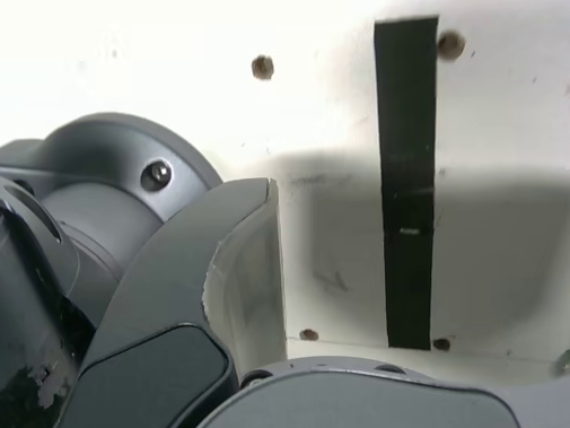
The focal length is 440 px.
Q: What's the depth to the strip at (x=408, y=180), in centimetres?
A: roughly 17.2 centimetres
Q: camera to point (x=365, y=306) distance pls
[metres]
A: roughly 0.209 metres
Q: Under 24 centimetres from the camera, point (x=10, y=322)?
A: yes
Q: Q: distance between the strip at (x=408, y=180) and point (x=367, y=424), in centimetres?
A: roughly 13.0 centimetres
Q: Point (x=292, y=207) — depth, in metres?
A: roughly 0.190 metres
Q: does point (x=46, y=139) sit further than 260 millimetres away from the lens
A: no
